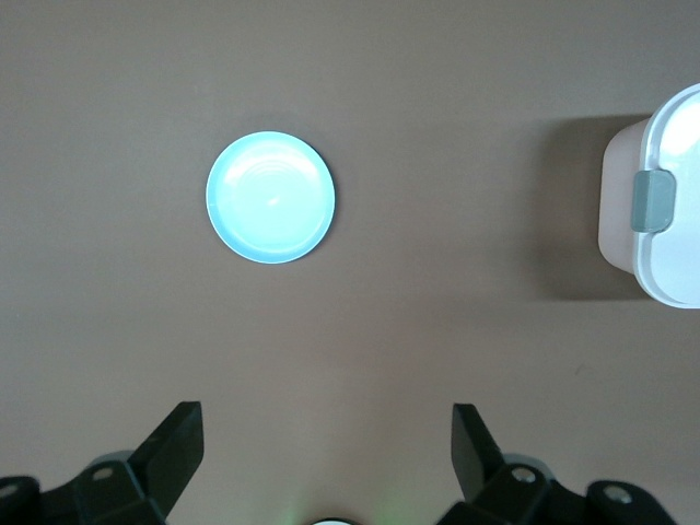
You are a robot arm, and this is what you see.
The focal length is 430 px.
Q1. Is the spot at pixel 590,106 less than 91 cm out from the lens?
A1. Yep

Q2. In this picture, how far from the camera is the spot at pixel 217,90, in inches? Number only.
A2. 23.5

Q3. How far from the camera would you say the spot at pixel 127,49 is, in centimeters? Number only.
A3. 59.3

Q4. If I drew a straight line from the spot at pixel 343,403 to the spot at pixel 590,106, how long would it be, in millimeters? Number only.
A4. 557

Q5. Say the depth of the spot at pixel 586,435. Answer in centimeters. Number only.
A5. 65.4

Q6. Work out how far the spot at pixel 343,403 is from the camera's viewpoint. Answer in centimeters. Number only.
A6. 66.7

